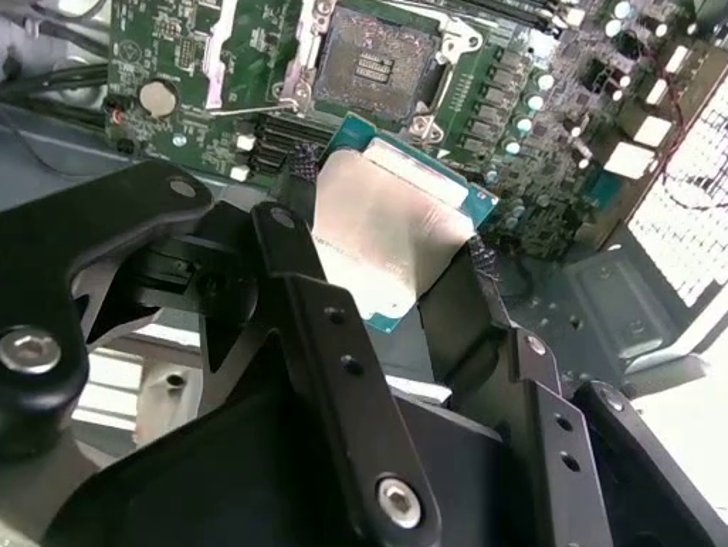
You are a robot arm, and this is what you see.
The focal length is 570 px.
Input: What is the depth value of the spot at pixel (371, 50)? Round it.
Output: About 30 cm.
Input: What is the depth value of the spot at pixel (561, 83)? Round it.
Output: About 32 cm.
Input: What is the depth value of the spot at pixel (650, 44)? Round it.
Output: About 30 cm.
